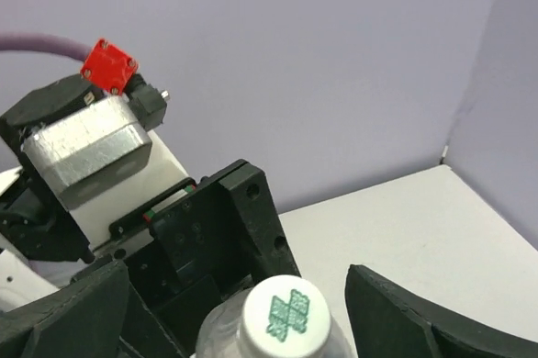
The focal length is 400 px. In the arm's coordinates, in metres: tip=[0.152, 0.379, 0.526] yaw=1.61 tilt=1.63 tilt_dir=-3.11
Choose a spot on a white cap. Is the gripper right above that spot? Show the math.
White cap: at (285, 314)
Where the gripper would land: (243, 310)
Gap right in the image ~ 0.017 m
Gap up in the image ~ -0.024 m
Image right, in the arm's axes = (cos(yaw), sin(yaw)) = (cos(1.61), sin(1.61)) = (-0.039, 0.999)
Image up, in the arm's axes = (-sin(yaw), cos(yaw)) = (-0.999, -0.039)
Move = gap right * image right + gap up * image up = 0.017 * (-0.039, 0.999) + (-0.024) * (-0.999, -0.039) = (0.023, 0.018) m
Goal = tip + move = (0.152, 0.379) + (0.023, 0.018) = (0.175, 0.397) m
Distance to move = sqrt(0.023**2 + 0.018**2) = 0.029 m
Lined up (within 0.02 m)? 0.029 >= 0.02, so no
